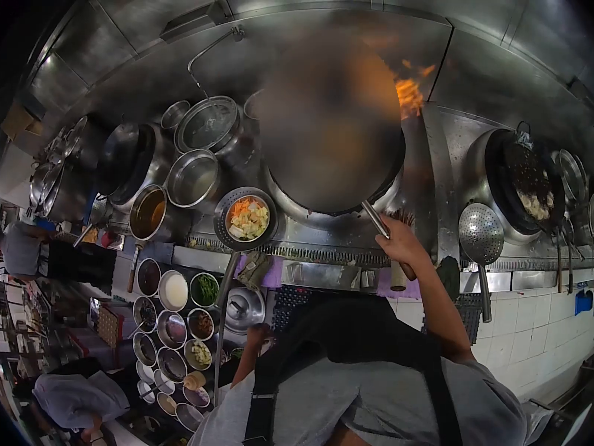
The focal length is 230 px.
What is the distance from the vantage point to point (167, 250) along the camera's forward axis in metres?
0.827

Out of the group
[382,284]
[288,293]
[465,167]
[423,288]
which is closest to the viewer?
[423,288]

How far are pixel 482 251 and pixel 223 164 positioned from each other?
112.1 cm

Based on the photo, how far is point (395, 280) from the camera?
2.004ft

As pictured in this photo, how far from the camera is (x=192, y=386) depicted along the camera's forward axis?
0.561m

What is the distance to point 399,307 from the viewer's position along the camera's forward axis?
4.238 ft

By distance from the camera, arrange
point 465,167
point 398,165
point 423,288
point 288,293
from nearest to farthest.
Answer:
1. point 423,288
2. point 398,165
3. point 465,167
4. point 288,293

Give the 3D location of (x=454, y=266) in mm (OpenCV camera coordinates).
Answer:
(537, 147, 630)

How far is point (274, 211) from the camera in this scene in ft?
2.630

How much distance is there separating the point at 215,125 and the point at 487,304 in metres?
1.218

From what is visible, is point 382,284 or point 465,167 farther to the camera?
point 465,167

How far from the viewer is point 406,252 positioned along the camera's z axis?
0.425 m

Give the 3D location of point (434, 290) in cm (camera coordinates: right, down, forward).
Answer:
(27.7, 13.4, 38.3)

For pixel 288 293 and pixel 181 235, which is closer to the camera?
pixel 181 235

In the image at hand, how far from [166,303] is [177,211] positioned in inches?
14.99

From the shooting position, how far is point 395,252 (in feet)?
1.446

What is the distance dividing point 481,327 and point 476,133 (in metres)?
1.272

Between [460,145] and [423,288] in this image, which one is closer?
[423,288]

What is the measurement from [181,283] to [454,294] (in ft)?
3.118

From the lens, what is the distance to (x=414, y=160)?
826 millimetres

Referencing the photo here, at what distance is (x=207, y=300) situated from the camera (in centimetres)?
74.6

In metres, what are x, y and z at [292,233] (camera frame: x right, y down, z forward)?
(-0.016, 0.037, 0.844)

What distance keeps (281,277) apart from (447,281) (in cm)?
56.6
